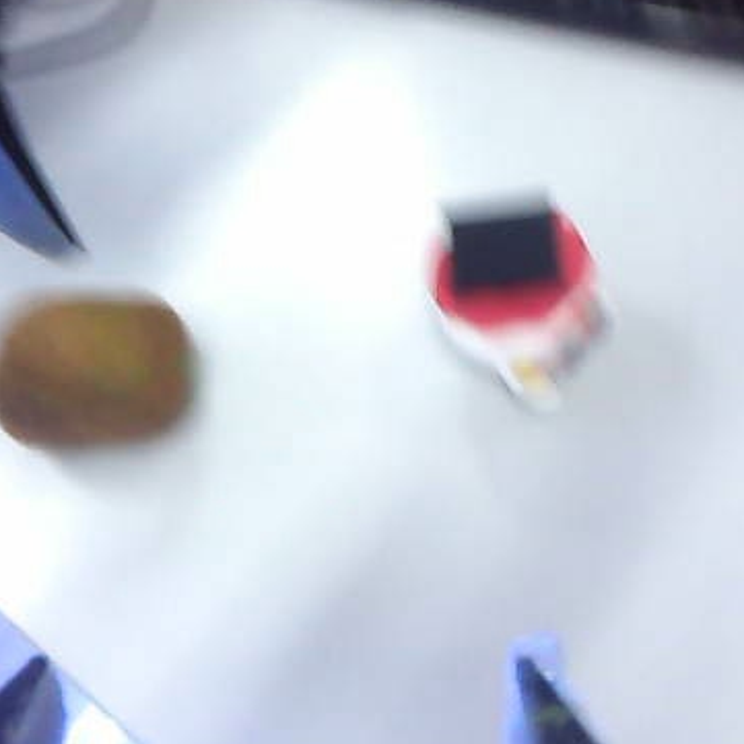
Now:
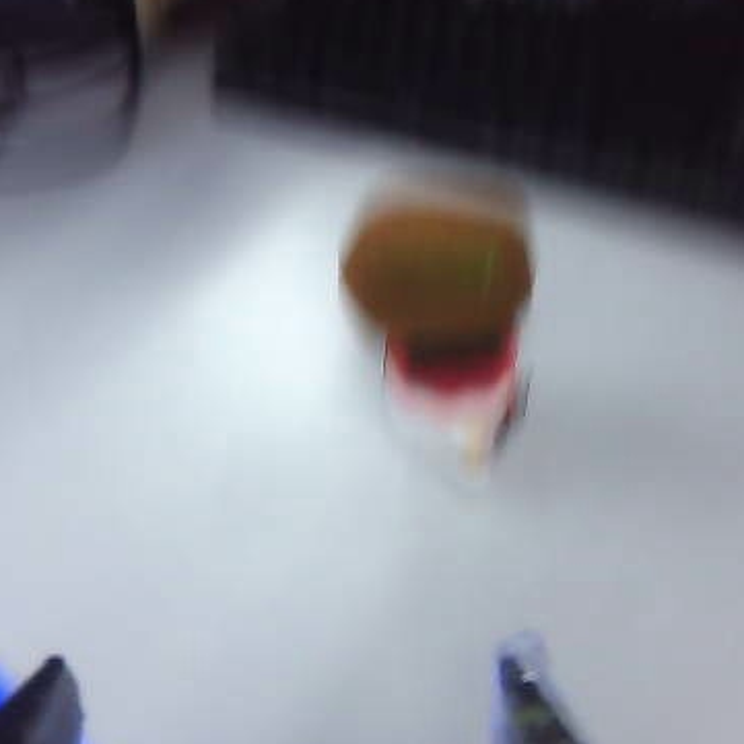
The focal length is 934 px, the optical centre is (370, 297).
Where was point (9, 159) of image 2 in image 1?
[17, 55]
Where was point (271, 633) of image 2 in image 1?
[306, 610]
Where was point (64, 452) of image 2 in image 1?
hidden
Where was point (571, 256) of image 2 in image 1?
[660, 140]
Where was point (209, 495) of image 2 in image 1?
[237, 446]
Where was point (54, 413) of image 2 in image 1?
hidden
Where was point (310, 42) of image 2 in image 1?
out of view
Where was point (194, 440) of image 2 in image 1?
[220, 380]
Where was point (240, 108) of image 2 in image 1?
out of view
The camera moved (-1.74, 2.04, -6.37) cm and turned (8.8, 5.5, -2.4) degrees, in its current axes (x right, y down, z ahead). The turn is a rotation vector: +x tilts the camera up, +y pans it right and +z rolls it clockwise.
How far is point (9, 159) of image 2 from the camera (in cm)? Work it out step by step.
Match in image 1: (17, 55)
Lens distortion: small
With the camera's turn undone = (17, 55) rotated by (-8.8, -5.5, 2.4) degrees = (-70, 180)
Disparity in x = -70 - 9 = -79 px
Pixels from centre = -70 - 370 = -440 px
Depth = (focal length * move right - pixels from centre * move ahead) / disparity = (934 * (-1.74) - (-440) * (-6.37)) / (-79) = (-1625.16 - 2802.8) / (-79) = -4427.96 / (-79) = 56.1 cm
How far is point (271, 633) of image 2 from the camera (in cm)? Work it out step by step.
Match in image 1: (306, 610)
Lens distortion: small
With the camera's turn undone = (306, 610) rotated by (-8.8, -5.5, 2.4) degrees = (190, 780)
Disparity in y = 780 - 633 = 147 px
Pixels from centre = 780 - 297 = 483 px
Depth = (focal length * move down - pixels from centre * move ahead) / disparity = (934 * 2.04 - 483 * (-6.37)) / 147 = (1905.36 - (-3076.71)) / 147 = 4982.07 / 147 = 33.9 cm
